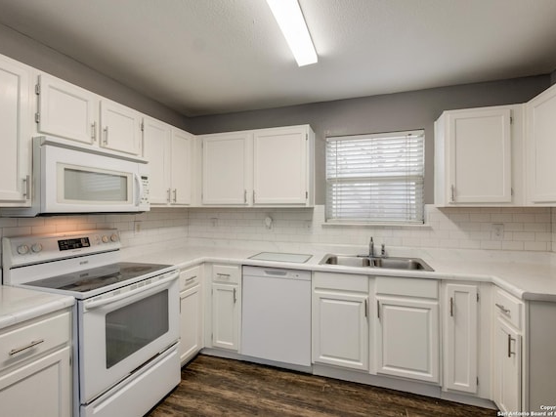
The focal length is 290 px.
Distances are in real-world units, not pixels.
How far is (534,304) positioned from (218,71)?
257cm

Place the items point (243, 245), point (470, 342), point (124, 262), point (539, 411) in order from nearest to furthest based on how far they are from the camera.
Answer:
point (539, 411)
point (470, 342)
point (124, 262)
point (243, 245)

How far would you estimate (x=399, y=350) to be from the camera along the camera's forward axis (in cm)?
213

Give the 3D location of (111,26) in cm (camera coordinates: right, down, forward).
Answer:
(-101, -110, 173)

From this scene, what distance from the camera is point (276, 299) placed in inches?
95.0

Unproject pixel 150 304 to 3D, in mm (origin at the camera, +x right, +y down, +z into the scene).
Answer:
(-857, 644, 1918)

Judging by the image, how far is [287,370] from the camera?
2.42 metres

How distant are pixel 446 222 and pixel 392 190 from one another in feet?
1.74

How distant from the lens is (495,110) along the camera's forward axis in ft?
7.30

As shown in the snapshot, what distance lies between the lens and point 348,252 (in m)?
2.84

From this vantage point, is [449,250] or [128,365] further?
[449,250]

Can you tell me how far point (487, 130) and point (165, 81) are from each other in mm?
2612

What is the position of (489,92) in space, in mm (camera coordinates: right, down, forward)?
(1784, -986, 2517)

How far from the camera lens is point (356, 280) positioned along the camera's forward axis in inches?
87.2

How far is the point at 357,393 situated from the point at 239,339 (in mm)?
1002

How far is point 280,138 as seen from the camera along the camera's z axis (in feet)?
9.08

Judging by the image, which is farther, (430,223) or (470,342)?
(430,223)

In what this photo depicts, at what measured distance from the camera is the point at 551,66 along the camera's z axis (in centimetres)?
227

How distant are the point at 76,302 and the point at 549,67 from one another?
3577 millimetres

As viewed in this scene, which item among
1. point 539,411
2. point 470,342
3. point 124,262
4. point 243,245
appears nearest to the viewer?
point 539,411

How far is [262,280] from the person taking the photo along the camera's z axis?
2.45 meters

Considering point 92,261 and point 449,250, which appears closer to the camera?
point 92,261

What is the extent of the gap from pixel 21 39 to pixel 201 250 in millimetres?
2129
